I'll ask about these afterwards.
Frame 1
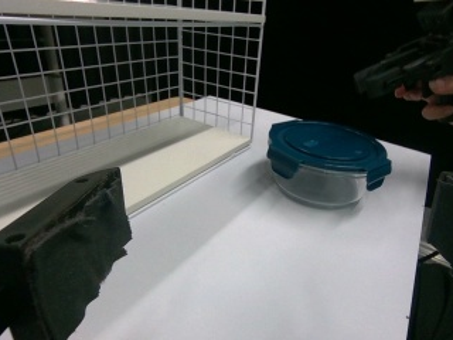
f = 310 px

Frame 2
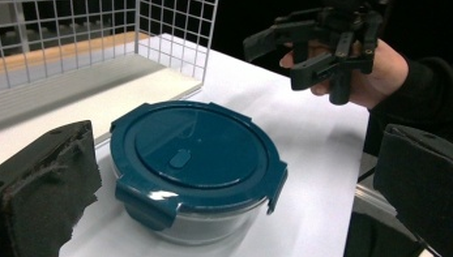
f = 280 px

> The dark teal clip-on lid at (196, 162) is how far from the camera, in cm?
22.2
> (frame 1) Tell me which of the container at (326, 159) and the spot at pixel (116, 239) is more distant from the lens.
container at (326, 159)
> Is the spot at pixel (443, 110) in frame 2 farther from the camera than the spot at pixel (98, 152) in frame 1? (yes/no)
No.
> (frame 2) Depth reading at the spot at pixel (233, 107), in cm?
45.4
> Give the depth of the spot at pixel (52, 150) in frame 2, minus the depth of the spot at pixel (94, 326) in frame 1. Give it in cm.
-15.2
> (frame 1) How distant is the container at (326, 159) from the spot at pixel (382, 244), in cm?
10.7
